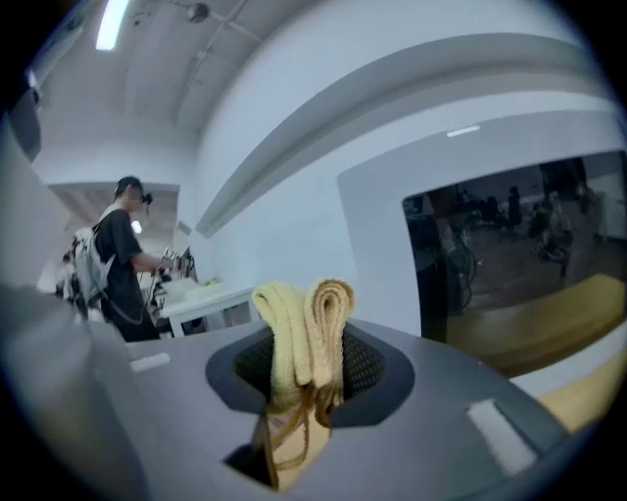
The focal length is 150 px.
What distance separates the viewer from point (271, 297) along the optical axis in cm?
8.5

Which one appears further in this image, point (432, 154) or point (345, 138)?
point (345, 138)

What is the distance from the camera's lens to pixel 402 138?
1.321 ft

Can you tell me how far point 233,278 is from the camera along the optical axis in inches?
48.90

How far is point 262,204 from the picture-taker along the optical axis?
88.7 centimetres

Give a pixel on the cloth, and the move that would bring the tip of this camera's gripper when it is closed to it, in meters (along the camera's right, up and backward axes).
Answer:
[305,332], offset (0.002, 0.006, 0.033)

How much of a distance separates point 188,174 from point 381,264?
2.229 meters

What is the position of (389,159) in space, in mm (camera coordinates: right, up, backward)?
(54, 62, -90)

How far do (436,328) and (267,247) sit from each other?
2.875ft

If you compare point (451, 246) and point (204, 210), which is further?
point (204, 210)

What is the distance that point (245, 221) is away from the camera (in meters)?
1.029

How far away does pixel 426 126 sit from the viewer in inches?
13.55

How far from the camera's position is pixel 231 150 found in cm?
78.2

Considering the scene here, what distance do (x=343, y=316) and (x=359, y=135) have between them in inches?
25.67

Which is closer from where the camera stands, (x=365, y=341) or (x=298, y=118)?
(x=365, y=341)

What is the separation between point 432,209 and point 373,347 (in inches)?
3.54

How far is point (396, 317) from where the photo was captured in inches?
3.97

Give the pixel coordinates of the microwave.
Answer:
[489,254]

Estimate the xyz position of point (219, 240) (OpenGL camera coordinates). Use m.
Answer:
(-0.970, 0.060, -1.382)
